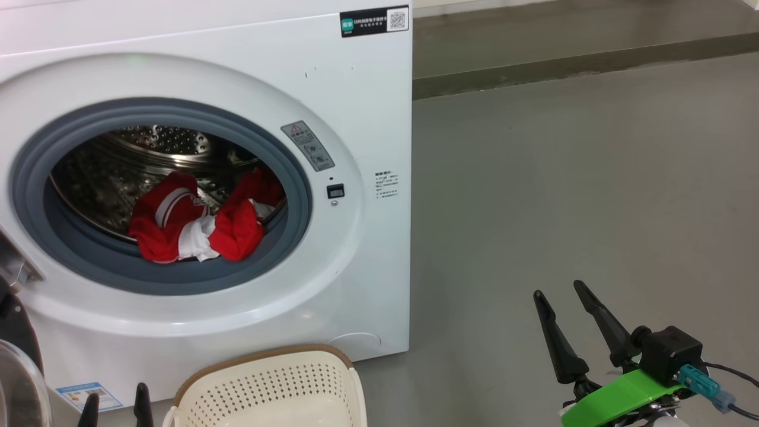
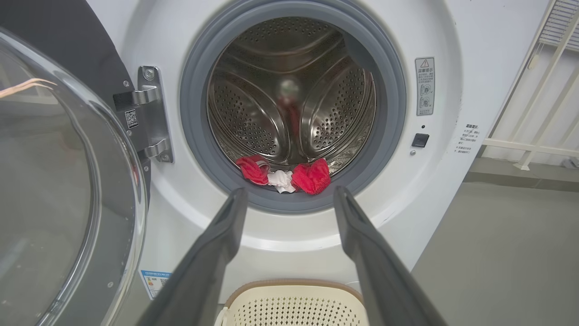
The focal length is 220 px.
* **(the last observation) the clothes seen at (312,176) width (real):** 7.7cm.
